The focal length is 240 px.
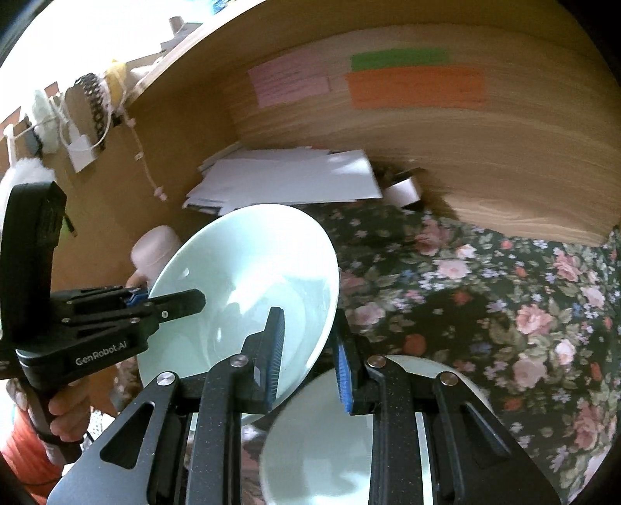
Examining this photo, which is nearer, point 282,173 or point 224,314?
point 224,314

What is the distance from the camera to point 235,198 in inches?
11.87

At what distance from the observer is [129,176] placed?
0.906ft

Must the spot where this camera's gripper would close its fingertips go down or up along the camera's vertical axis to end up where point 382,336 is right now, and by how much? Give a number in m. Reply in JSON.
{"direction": "down", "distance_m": 0.049}

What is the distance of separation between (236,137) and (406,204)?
0.357m

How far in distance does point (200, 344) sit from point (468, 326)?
263 millimetres

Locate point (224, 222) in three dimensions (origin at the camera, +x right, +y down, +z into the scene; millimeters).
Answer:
(-56, -26, 168)

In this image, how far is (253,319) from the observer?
6.38 inches

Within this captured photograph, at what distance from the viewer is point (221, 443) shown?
0.044m

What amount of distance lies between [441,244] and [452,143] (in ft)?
0.485

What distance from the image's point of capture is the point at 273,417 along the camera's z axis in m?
0.195

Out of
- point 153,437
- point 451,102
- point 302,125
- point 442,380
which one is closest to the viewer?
point 153,437

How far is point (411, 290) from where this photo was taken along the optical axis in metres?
0.271

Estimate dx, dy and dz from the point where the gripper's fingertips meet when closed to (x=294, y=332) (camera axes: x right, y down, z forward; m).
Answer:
(-0.006, 0.009, 0.014)

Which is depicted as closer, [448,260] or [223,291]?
[223,291]

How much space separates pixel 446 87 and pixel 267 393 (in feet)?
1.183

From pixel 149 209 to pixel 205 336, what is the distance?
26.4 cm

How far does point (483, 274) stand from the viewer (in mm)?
254

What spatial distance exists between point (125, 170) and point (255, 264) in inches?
11.03

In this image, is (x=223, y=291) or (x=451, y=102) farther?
(x=451, y=102)

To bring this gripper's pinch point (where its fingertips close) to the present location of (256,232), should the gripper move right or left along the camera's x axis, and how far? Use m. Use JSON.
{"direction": "left", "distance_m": 0.033}

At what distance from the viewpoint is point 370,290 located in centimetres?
29.2

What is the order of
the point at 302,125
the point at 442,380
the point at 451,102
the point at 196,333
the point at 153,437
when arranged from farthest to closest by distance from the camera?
1. the point at 302,125
2. the point at 451,102
3. the point at 196,333
4. the point at 442,380
5. the point at 153,437

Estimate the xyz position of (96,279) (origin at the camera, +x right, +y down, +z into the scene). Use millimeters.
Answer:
(-304, 31, 257)

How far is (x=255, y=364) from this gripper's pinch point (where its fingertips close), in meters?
0.055

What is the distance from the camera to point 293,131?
1.256 feet

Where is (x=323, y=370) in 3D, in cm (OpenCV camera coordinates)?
(2.2, 11.5, 22.9)
